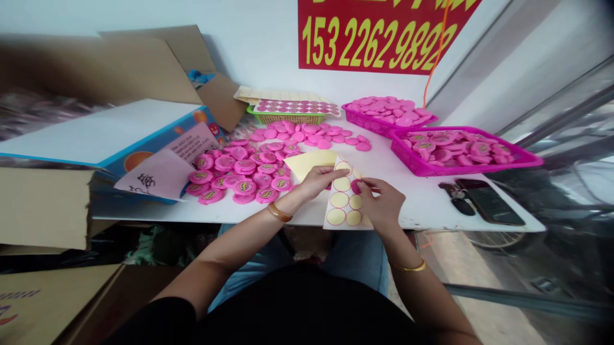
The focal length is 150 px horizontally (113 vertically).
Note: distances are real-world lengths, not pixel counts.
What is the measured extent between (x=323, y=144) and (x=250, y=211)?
0.38 meters

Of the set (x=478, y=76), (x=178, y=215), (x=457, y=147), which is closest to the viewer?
(x=178, y=215)

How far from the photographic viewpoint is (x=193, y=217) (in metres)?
0.36

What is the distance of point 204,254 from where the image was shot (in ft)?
0.79

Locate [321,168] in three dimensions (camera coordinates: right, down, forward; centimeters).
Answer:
(2.3, -0.8, 32.2)

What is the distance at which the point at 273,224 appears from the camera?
0.898ft

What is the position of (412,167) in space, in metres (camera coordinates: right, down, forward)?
(0.325, -0.018, 0.479)

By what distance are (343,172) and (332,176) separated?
2.5cm

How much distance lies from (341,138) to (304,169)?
0.32 m

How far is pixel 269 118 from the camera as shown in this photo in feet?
2.19

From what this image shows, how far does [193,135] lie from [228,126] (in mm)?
193

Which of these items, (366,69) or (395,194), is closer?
(395,194)

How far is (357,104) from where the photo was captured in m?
0.66

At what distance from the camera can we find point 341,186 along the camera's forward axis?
0.31 meters

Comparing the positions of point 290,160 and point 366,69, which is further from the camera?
point 366,69

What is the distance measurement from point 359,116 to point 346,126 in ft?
0.25

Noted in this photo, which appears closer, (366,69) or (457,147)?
(457,147)

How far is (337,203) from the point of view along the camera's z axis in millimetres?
298

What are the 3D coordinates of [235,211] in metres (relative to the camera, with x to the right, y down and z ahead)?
(-0.182, 0.128, 0.363)

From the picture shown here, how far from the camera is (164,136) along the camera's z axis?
1.080ft

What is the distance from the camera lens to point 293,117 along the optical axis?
26.03 inches

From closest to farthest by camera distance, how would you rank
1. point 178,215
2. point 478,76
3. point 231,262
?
point 231,262, point 178,215, point 478,76

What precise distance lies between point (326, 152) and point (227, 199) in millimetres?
293
